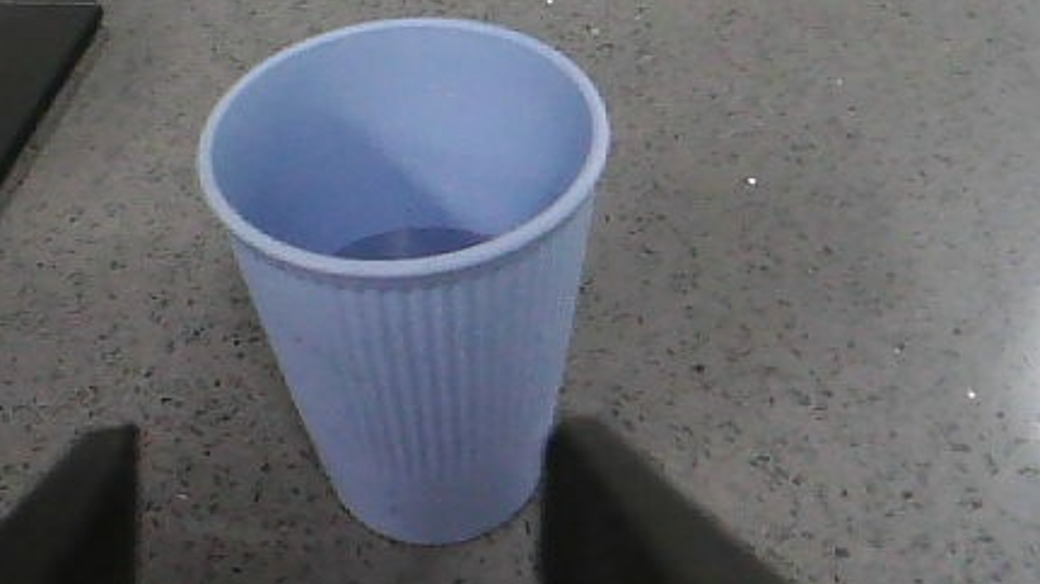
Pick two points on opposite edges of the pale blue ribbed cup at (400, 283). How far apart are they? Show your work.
True span ≈ 7.2 cm
Opposite edges: (271, 340), (592, 201)
Span in the image = sqrt((592 - 271)^2 + (340 - 201)^2) = 350 px
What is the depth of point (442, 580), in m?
0.281
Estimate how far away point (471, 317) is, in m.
0.221
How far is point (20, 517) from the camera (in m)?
0.106
